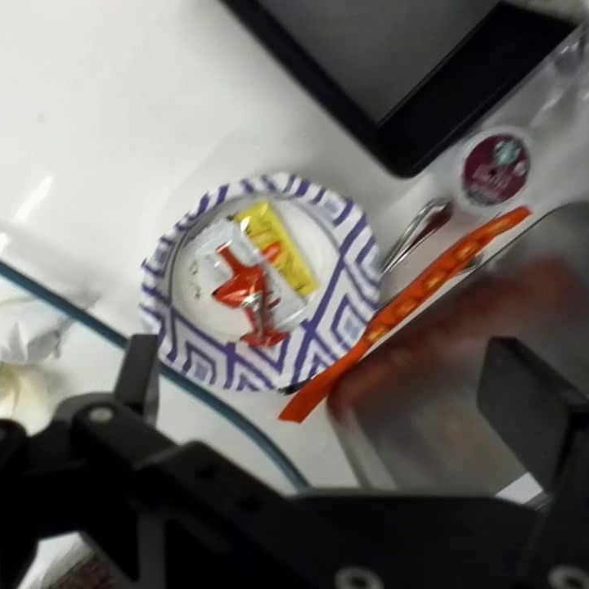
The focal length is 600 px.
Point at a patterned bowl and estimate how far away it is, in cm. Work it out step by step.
Position in the image: (224, 365)
Edges: (142, 285), (379, 278)
Span in pixels = sqrt((379 - 142)^2 + (285 - 278)^2) = 237 px
Real span: about 14.9 cm
Distance from the camera = focal length * real span / span in pixels = 600 * 14.9 / 237 = 37.7 cm
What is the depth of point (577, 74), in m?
0.364
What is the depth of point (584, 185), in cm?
40.4
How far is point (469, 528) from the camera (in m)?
0.089
